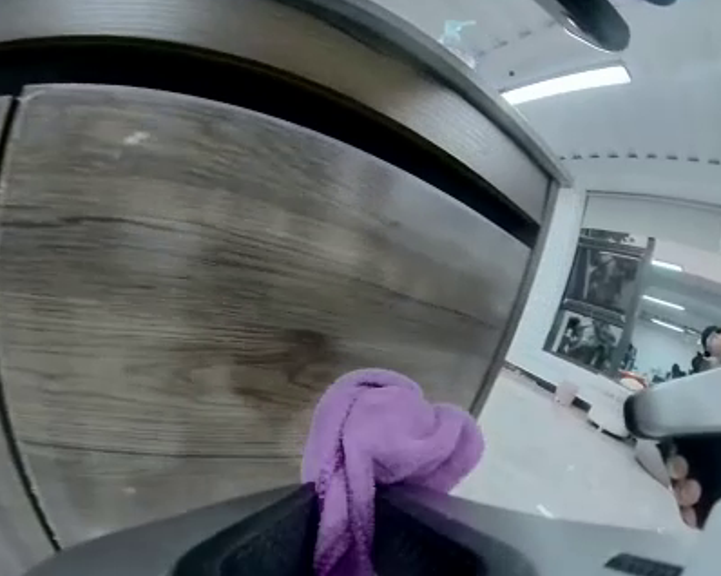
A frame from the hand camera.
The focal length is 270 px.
distance camera the purple cloth at pixel 375,451
[centimeters] Number only.
8.3
For this image, is the camera closer to the wood-grain cabinet doors at pixel 225,308 or not, when compared with point 542,432?
yes
Tell me if point 160,383 is farther away than point 578,364.
no
Compute the depth of point 422,484 in camera coordinates. [centimeters] Number only.
8.3
What is the range offset of point 575,361 behind point 270,218 (centimeters)? Number only.
273.6
Length of the straight line joining the wood-grain cabinet doors at pixel 225,308 and the purple cloth at pixel 375,451 (centimeters)? Number only.
10.2
